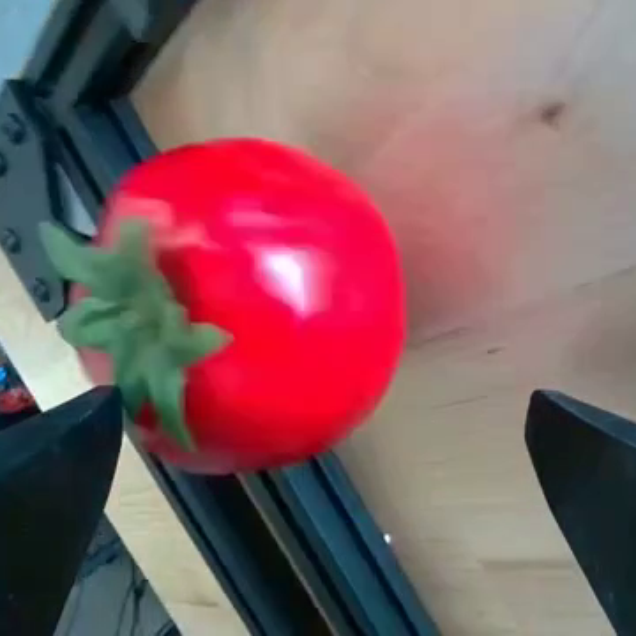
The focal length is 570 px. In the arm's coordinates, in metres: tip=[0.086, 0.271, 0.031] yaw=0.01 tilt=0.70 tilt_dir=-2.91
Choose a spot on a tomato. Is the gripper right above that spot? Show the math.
Tomato: at (248, 301)
Going straight down, the gripper lands at: (319, 423)
Offset right in the image ≈ -0.009 m
Offset up in the image ≈ 0.027 m
Image right, in the arm's axes = (cos(yaw), sin(yaw)) = (cos(0.01), sin(0.01)) = (1.000, 0.010)
Image up, in the arm's axes = (-sin(yaw), cos(yaw)) = (-0.010, 1.000)
Move = offset right × image right + offset up × image up = -0.009 × (1.000, 0.010) + 0.027 × (-0.010, 1.000) = (-0.009, 0.027) m
Goal = tip + move = (0.086, 0.271) + (-0.009, 0.027) = (0.077, 0.298) m
Length of the move = √((-0.009)² + 0.027²) = 0.028 m
Lined up (within 0.02 m)? 0.028 ≥ 0.02, so no
